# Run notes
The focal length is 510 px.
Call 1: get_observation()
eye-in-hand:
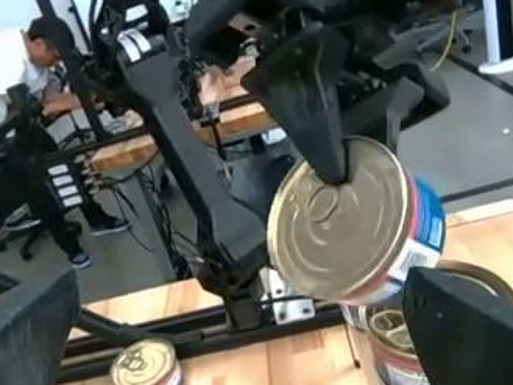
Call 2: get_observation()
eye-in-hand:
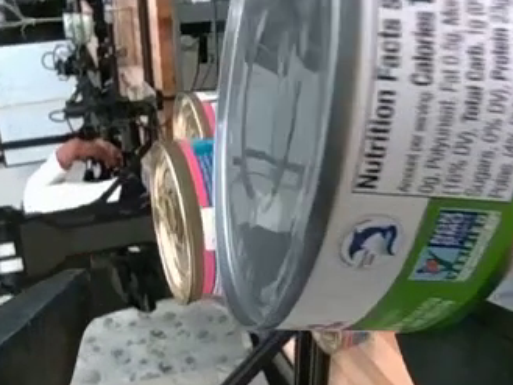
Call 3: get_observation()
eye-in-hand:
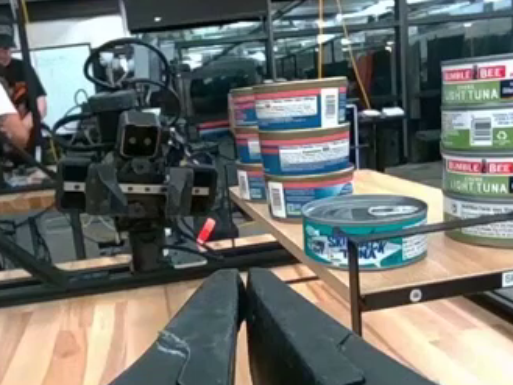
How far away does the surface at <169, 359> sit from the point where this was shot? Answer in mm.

65

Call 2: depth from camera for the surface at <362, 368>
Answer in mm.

663

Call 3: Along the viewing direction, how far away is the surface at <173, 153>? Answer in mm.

592

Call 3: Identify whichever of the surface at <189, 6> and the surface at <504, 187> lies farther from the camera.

surface at <189, 6>

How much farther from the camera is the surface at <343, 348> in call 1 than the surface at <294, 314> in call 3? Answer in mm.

527

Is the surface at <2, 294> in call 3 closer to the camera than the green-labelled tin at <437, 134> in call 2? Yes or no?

no

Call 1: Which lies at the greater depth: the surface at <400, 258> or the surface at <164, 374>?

surface at <164, 374>

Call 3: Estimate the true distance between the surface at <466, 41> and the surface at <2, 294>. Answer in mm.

4600

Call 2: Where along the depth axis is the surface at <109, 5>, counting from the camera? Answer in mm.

2172

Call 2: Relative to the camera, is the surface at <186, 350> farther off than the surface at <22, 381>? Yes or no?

yes

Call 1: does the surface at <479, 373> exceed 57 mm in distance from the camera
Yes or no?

yes

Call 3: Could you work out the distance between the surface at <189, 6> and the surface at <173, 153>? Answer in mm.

3537

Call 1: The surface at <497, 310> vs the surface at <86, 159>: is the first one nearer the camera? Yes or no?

yes

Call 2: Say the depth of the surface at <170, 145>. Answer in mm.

247

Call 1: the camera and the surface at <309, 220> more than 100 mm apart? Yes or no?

yes

